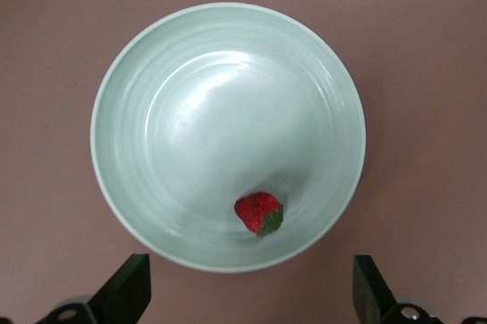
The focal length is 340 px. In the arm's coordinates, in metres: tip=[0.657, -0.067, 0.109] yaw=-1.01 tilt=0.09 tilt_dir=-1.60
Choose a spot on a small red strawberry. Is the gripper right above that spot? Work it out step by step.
Small red strawberry: at (258, 210)
Where the gripper would land: (251, 195)
Gap right in the picture ≈ 0.005 m
Gap up in the picture ≈ -0.008 m
Picture right, in the arm's axes = (cos(yaw), sin(yaw)) = (cos(-1.01), sin(-1.01)) = (0.532, -0.847)
Picture up, in the arm's axes = (-sin(yaw), cos(yaw)) = (0.847, 0.532)
Move = gap right × picture right + gap up × picture up = 0.005 × (0.532, -0.847) + (-0.008) × (0.847, 0.532) = (-0.004, -0.008) m
Goal = tip + move = (0.657, -0.067) + (-0.004, -0.008) = (0.653, -0.075) m
Length of the move = √((-0.004)² + (-0.008)²) = 0.009 m
Lined up (within 0.02 m)? 0.009 < 0.02, so yes
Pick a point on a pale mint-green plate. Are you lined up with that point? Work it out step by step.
Pale mint-green plate: at (228, 104)
Where the gripper would land: (251, 195)
Gap right in the picture ≈ -0.017 m
Gap up in the picture ≈ 0.069 m
Picture right, in the arm's axes = (cos(yaw), sin(yaw)) = (cos(-1.01), sin(-1.01)) = (0.532, -0.847)
Picture up, in the arm's axes = (-sin(yaw), cos(yaw)) = (0.847, 0.532)
Move = gap right × picture right + gap up × picture up = -0.017 × (0.532, -0.847) + 0.069 × (0.847, 0.532) = (0.049, 0.051) m
Goal = tip + move = (0.657, -0.067) + (0.049, 0.051) = (0.706, -0.016) m
Length of the move = √(0.049² + 0.051²) = 0.071 m
Lined up (within 0.02 m)? 0.071 ≥ 0.02, so no
